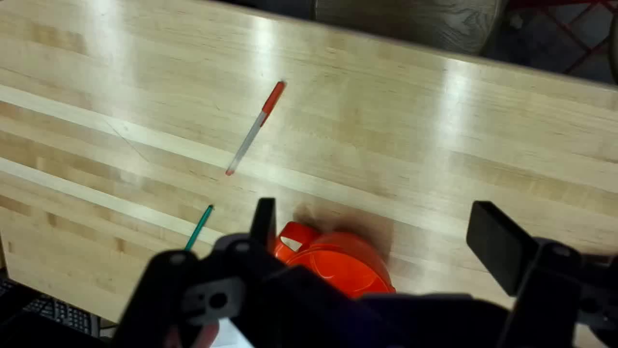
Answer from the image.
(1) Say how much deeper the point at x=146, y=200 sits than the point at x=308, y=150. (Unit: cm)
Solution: 10.2 cm
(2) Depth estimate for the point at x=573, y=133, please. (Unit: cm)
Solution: 36.4 cm
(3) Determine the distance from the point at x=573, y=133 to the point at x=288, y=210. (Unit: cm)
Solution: 33.6 cm
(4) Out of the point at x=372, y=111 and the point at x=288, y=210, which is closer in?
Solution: the point at x=372, y=111
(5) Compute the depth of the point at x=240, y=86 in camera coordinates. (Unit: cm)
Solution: 44.1 cm
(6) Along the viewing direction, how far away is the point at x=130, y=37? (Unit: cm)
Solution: 45.7 cm
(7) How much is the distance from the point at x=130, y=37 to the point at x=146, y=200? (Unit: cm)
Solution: 23.7 cm
